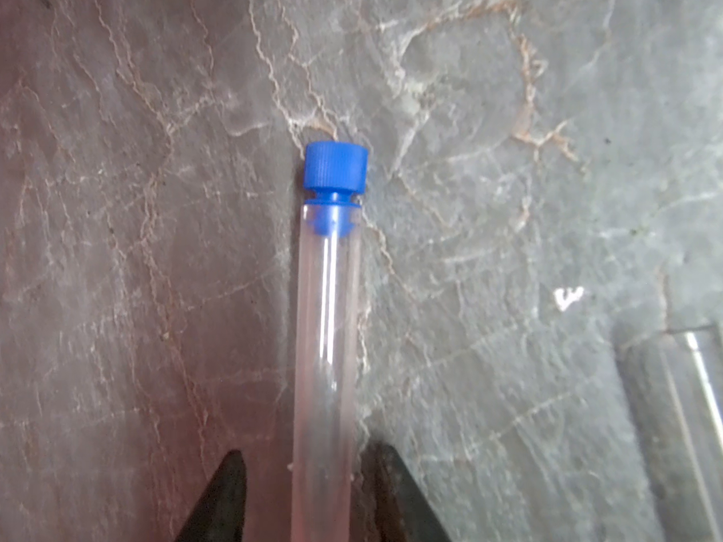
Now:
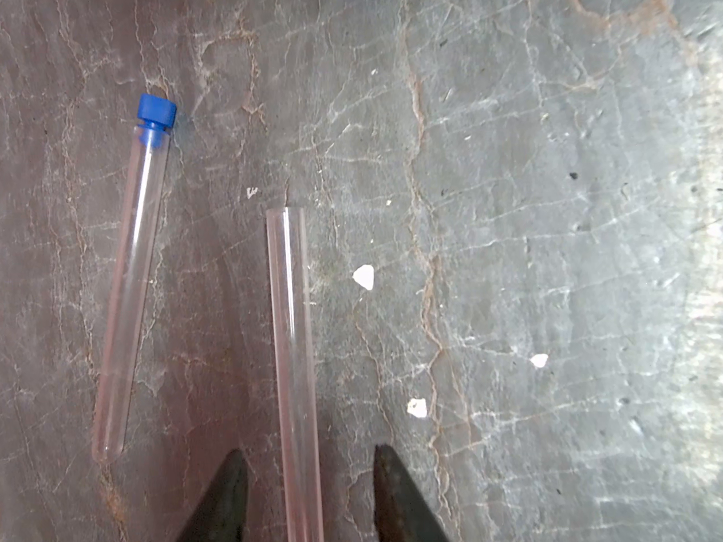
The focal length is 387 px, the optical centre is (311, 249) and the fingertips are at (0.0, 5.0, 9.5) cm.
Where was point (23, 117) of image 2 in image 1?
[71, 212]
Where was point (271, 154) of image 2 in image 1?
[606, 217]
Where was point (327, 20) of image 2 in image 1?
out of view
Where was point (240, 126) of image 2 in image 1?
[515, 172]
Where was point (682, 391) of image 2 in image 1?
out of view
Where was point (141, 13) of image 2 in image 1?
[262, 13]
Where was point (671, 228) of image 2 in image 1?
out of view
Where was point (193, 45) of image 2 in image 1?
[379, 44]
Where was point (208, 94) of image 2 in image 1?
[426, 124]
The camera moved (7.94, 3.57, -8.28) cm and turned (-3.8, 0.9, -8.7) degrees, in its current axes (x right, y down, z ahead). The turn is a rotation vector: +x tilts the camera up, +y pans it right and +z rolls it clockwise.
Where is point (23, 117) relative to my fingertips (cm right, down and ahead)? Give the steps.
Same point in image 1: (71, 212)
Lens distortion: small
Without the rotation = (71, 212) rotated by (3.8, -0.9, 8.7) degrees = (70, 148)
Parallax in x = 70 - 23 = 47 px
Pixels from centre = 70 - 311 = -241 px
Depth = (focal length × move right - pixels from centre × move ahead) / parallax = (387 × 7.94 - (-241) × (-8.28)) / 47 = (3072.78 - 1995.48) / 47 = 1077.3 / 47 = 22.9 cm
Right of the camera ≈ -17.2 cm
Down from the camera ≈ -7.3 cm
From the fingertips = (right, down, depth) - fingertips = (-17.2, -7.3, 22.9) - (0.0, 5.0, 9.5) = (-17.2, -12.3, 13.4) cm
Would closing now pinch that exact spot? no
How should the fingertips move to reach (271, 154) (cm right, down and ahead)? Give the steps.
Same point in image 1: (606, 217)
Lens distortion: small
Without the rotation = (606, 217) rotated by (3.8, -0.9, 8.7) degrees = (601, 236)
Parallax in x = 601 - 271 = 330 px
Pixels from centre = 601 - 311 = 290 px
Depth = (focal length × move right - pixels from centre × move ahead) / parallax = (387 × 7.94 - 290 × (-8.28)) / 330 = (3072.78 - (-2401.2)) / 330 = 5473.98 / 330 = 16.6 cm
Right of the camera ≈ -1.7 cm
Down from the camera ≈ -3.8 cm
From the fingertips = (right, down, depth) - fingertips = (-1.7, -3.8, 16.6) - (0.0, 5.0, 9.5) = (-1.7, -8.8, 7.1) cm
Would closing now pinch that exact spot? no
